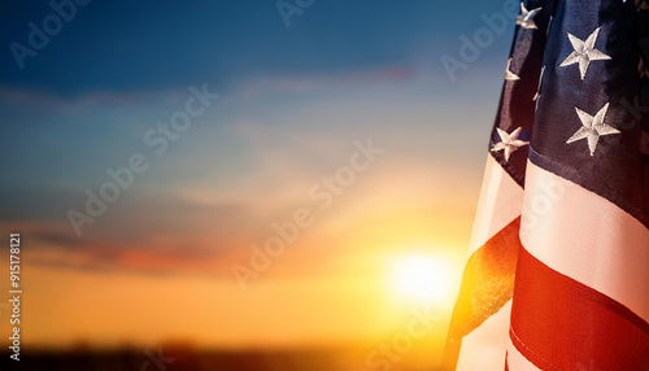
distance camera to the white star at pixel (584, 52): 28in
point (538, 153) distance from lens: 28in
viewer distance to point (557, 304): 27in
